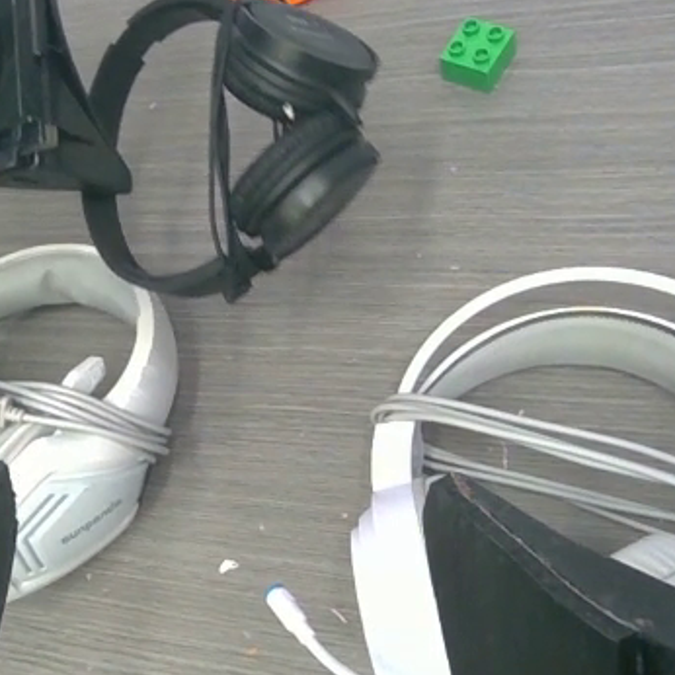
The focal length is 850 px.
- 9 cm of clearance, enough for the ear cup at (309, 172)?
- Yep.
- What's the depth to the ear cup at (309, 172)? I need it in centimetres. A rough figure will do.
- Close to 37 cm.
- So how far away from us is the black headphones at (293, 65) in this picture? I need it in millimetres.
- The depth is 361 mm.
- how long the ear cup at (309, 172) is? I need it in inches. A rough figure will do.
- Maybe 3 in.
